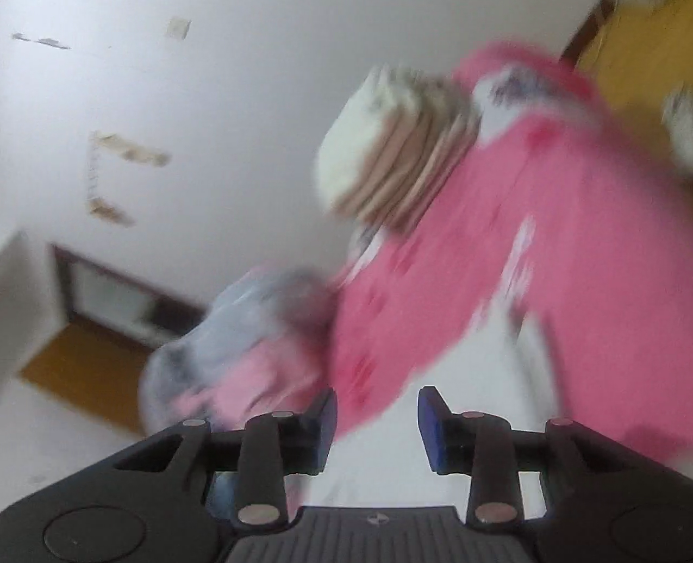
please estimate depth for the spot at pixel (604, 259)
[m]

Around 0.236m.

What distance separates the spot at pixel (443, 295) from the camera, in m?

It's 0.445m away.

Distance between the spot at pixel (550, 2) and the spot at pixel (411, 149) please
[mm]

The distance is about 1102mm.

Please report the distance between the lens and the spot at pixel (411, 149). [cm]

It's about 55.4cm away.

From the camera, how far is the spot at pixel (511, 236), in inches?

Close to 13.8in.

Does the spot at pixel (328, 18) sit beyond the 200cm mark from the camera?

No.

